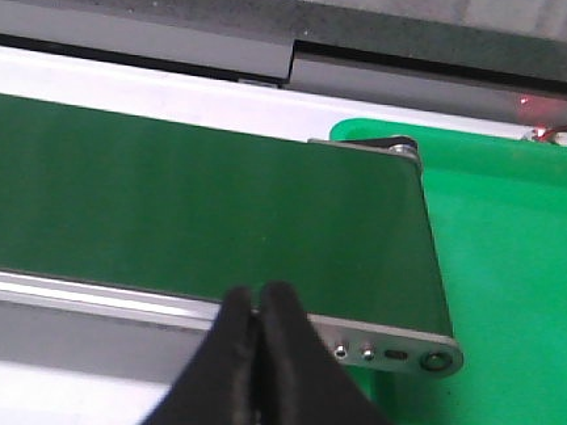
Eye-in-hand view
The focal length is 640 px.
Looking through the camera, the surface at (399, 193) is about 0.41 meters away.
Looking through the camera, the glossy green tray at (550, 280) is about 0.48 meters away.
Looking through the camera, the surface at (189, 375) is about 0.08 meters away.
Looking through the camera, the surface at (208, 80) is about 0.62 meters away.
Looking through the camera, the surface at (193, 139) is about 0.42 meters away.
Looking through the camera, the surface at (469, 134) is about 0.55 meters away.
